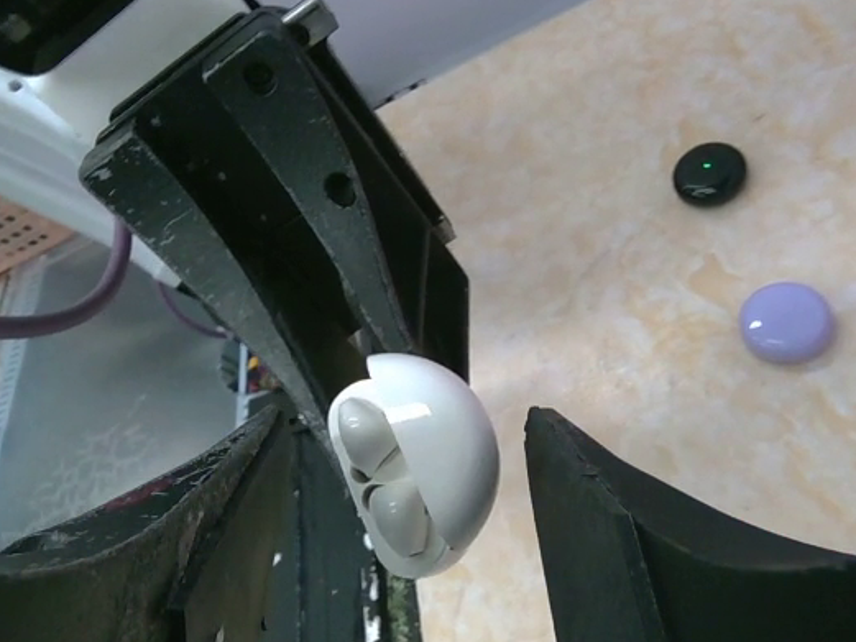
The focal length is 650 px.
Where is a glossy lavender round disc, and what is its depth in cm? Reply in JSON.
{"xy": [787, 325], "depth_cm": 37.1}
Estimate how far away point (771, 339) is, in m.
0.373
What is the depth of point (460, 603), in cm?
41.2
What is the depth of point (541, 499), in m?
0.131
